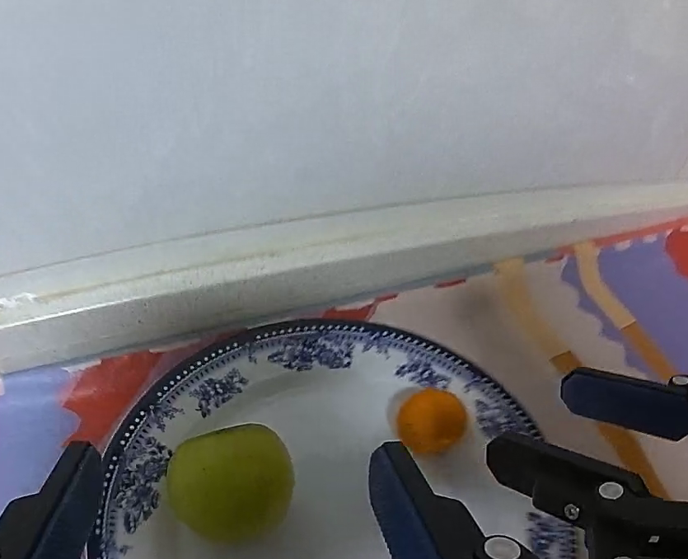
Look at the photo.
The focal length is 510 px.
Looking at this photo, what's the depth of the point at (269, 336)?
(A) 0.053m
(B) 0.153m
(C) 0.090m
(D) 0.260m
(D) 0.260m
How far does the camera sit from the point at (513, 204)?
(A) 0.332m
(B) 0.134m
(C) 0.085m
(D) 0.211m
(A) 0.332m
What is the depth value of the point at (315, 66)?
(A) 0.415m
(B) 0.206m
(B) 0.206m
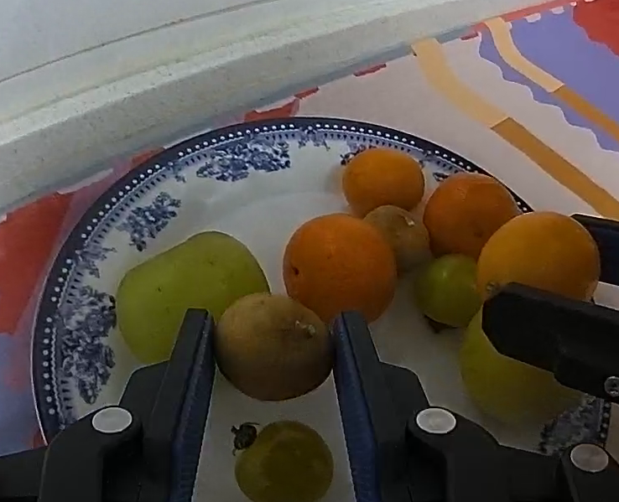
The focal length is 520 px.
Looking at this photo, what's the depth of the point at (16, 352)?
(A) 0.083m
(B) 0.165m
(B) 0.165m
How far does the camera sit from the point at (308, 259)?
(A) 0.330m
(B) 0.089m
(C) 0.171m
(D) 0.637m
(C) 0.171m
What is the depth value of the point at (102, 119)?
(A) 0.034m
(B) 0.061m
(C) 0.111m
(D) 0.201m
(D) 0.201m
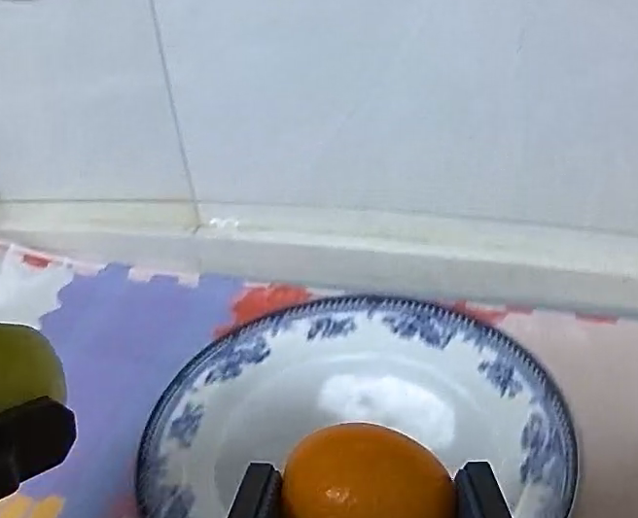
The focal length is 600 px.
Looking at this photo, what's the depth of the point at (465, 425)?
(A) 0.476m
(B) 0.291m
(B) 0.291m
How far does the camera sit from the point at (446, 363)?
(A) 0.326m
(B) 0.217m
(A) 0.326m
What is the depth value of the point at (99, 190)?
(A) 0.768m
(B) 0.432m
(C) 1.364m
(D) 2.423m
(B) 0.432m
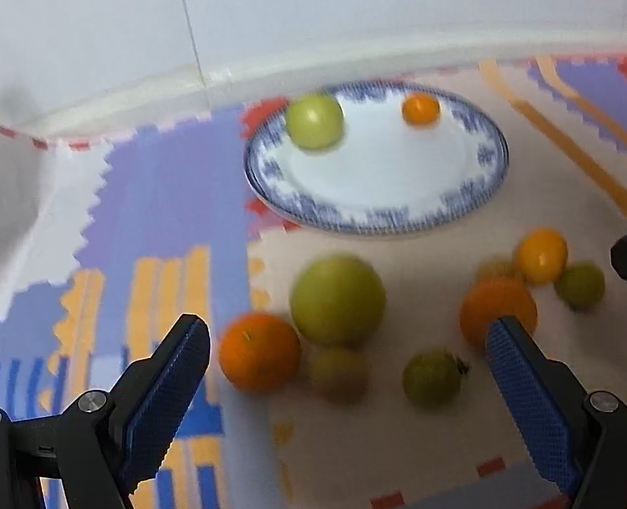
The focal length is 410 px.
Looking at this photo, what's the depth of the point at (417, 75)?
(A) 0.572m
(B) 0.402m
(B) 0.402m
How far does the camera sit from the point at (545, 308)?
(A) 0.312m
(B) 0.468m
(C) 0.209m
(C) 0.209m
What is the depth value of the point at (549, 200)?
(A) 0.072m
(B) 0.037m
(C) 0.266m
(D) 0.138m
(C) 0.266m
